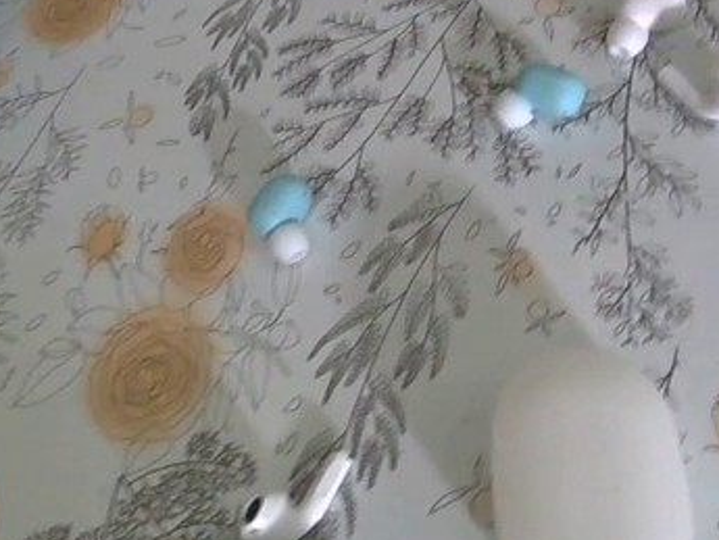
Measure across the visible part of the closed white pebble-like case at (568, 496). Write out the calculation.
Physical span ≈ 4.1 cm
Edge pixels: (493, 502), (688, 487)
Span in pixels = √((688 - 493)² + (502 - 487)²) = 196 px
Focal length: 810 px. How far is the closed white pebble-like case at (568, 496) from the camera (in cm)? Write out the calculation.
Depth = focal length × physical span / span in pixels = 810 × 4.1 / 196 = 16.9 cm
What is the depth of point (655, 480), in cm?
16.9
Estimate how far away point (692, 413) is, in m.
0.195
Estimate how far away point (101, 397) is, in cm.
23.9
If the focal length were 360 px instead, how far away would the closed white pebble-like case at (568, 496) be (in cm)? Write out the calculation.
Depth = focal length × physical span / span in pixels = 360 × 4.1 / 196 = 7.5 cm
